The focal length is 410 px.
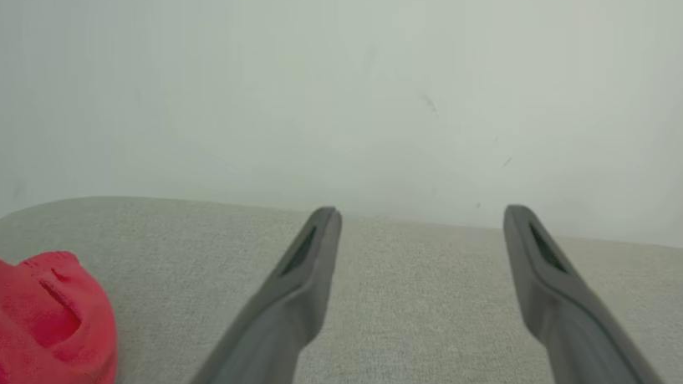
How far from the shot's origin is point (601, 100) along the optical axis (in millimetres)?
621

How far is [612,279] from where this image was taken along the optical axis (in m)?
0.36

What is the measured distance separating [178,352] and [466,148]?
20.89 inches

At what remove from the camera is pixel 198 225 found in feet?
1.29

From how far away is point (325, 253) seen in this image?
0.09 meters

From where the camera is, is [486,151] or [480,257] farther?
[486,151]

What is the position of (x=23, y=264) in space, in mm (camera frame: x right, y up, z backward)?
(-176, -40, -258)

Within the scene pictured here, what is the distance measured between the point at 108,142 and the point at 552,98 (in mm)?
693

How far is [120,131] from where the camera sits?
0.66m

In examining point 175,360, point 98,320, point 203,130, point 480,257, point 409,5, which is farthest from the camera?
point 203,130

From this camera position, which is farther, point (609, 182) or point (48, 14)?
point (609, 182)

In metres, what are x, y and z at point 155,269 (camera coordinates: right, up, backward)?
(-0.133, -0.056, -0.327)

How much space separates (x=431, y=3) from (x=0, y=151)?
672 mm

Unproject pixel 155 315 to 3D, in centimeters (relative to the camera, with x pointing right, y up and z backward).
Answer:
(-11.4, -7.7, -28.4)

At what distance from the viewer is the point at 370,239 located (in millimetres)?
389

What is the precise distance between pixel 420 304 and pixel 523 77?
46.1cm

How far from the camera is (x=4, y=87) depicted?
622 millimetres

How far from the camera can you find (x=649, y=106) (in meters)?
0.62

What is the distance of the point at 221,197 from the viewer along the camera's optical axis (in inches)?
27.87

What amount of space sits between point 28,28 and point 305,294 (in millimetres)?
687

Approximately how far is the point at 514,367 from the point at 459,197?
477mm

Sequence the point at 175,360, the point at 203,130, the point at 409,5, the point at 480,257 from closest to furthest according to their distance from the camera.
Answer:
the point at 175,360 < the point at 480,257 < the point at 409,5 < the point at 203,130
